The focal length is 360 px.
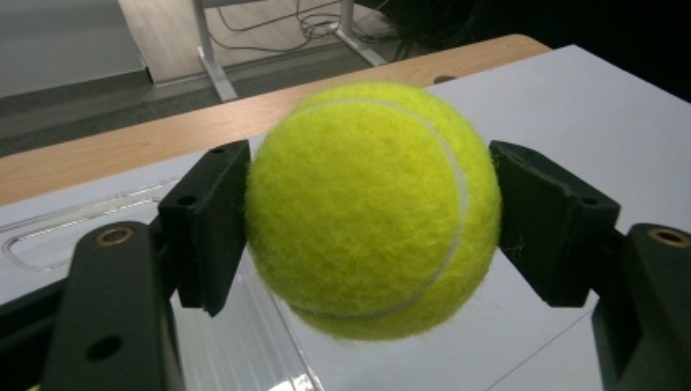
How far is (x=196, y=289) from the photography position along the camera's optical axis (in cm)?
7.9

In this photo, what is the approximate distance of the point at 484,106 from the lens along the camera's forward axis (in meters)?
0.444

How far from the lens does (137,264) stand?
65mm

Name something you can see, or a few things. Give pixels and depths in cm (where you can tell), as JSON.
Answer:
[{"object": "clear tray", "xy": [74, 237]}, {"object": "bench", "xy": [571, 98], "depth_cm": 47.1}]

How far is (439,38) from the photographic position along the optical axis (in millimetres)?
1792

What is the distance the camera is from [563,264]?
0.261ft

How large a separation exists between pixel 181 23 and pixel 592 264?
2.441 metres

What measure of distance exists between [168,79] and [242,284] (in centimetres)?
169.4

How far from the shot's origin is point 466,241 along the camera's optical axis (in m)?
0.083

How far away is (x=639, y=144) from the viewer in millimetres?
413

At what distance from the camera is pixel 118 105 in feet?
4.866

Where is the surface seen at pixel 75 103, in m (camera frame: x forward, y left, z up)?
(1.469, 1.129, 0.387)

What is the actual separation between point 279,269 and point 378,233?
0.092ft

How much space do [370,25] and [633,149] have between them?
82.15 inches

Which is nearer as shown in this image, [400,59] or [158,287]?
[158,287]

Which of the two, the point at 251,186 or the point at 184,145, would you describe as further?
the point at 184,145

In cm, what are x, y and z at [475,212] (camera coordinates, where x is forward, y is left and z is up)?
(8.4, -3.1, -0.4)

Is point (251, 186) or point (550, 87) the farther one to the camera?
point (550, 87)
